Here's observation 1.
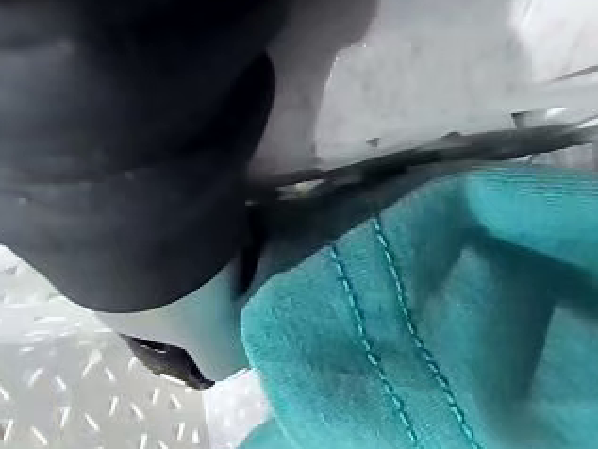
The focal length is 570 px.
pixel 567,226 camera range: 8 cm
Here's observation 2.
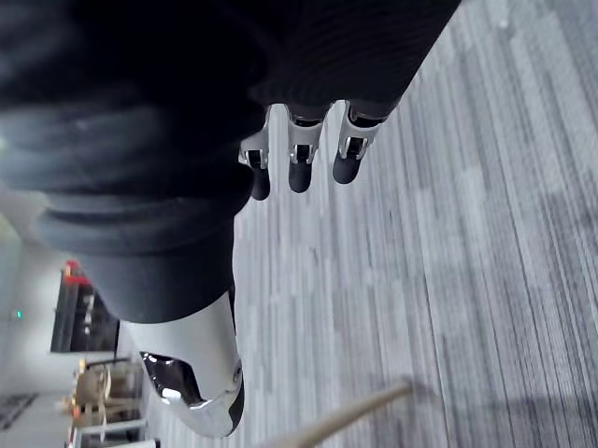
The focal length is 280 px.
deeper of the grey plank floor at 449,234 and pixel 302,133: the grey plank floor at 449,234
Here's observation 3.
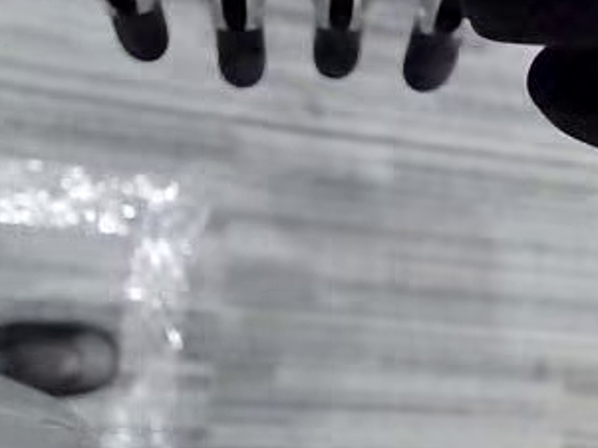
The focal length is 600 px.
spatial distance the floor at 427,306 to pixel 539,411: 17 cm
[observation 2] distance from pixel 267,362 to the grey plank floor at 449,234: 98 cm
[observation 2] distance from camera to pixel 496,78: 58 cm
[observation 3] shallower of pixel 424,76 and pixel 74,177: pixel 424,76
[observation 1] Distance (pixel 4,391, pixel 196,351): 14 cm
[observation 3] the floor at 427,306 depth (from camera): 61 cm
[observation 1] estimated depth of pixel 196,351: 9 cm
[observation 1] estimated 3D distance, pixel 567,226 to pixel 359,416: 4 cm
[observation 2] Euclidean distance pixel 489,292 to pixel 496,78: 44 cm
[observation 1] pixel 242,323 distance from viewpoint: 9 cm
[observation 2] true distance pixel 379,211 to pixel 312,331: 50 cm
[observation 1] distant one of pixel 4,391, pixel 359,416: pixel 4,391
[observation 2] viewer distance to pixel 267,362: 127 cm
